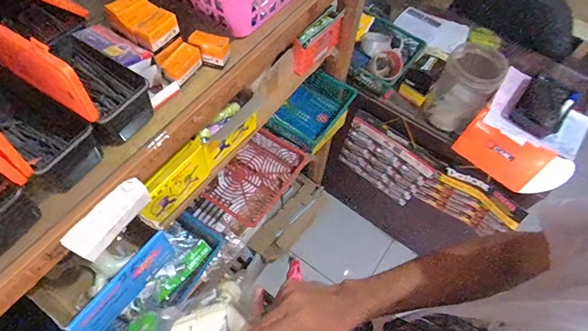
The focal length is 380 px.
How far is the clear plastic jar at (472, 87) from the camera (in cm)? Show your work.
Opposite edges: (487, 46), (440, 130)
Actual span ≈ 25.1 cm
Span in the image = sqrt((487 - 440)^2 + (130 - 46)^2) = 96 px
Distance from the camera = focal length * actual span / span in the image = 380 * 25.1 / 96 = 99.4 cm
